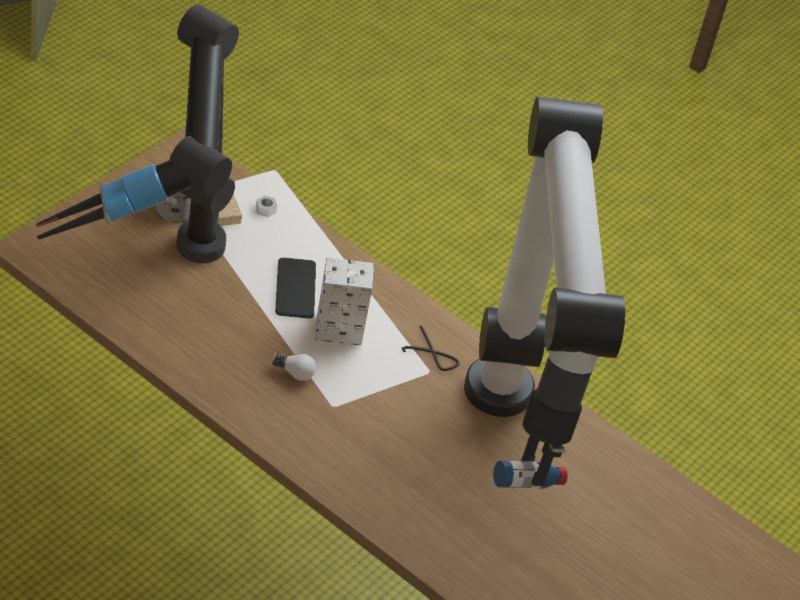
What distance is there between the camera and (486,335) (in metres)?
3.556

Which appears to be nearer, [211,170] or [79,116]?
[211,170]

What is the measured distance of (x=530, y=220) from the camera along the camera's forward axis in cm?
338.1

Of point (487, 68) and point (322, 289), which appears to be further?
point (487, 68)

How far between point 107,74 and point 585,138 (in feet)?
7.745

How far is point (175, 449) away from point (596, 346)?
162.8 cm

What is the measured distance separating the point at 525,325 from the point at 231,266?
644mm

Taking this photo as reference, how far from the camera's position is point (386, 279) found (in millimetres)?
3880

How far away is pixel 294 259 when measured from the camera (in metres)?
3.870

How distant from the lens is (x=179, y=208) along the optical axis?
3.873 metres

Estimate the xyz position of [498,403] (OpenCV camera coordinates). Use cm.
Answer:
(18.2, 19.2, 364.4)

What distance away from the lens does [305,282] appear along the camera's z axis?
12.564 ft

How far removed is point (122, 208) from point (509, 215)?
2012 millimetres

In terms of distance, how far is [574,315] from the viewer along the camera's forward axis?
3030 mm

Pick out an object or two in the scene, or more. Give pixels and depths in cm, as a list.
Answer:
- nut (264, 203): 397.1 cm
- box (344, 301): 366.0 cm

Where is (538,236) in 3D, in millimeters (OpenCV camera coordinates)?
(239, -110, 3394)

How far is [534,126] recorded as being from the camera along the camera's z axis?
3.268m

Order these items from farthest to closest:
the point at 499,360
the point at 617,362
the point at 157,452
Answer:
1. the point at 617,362
2. the point at 157,452
3. the point at 499,360
